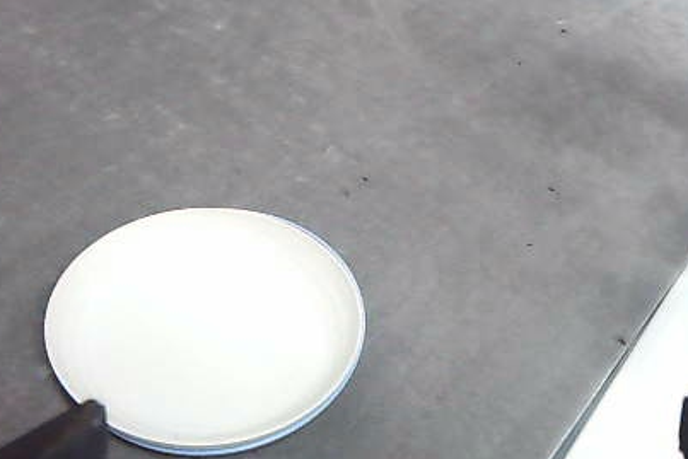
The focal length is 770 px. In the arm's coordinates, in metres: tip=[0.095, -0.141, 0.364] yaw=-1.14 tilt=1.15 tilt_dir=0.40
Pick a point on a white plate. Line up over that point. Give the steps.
White plate: pixel (207, 323)
Where the gripper would land: below the picture
Offset right in the picture ≈ -0.111 m
Offset up in the picture ≈ 0.276 m
Picture right, in the arm's axes = (cos(yaw), sin(yaw)) = (cos(-1.14), sin(-1.14)) = (0.418, -0.909)
Picture up, in the arm's axes = (-sin(yaw), cos(yaw)) = (0.909, 0.418)
Move = offset right × picture right + offset up × picture up = -0.111 × (0.418, -0.909) + 0.276 × (0.909, 0.418) = (0.204, 0.216) m
New position = tip + move = (0.095, -0.141) + (0.204, 0.216) = (0.299, 0.075) m
Length of the move = √(0.204² + 0.216²) = 0.297 m
Lined up before the move (within 0.02 m)? 0.297 ≥ 0.02, so no
